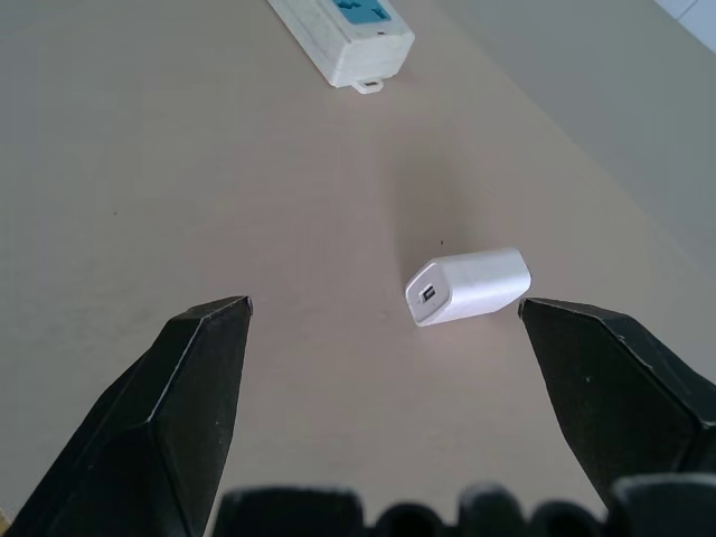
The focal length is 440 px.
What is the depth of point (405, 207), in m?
0.27
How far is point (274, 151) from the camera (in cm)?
25.1
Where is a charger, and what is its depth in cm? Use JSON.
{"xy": [465, 284], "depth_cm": 19.6}
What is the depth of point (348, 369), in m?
0.21
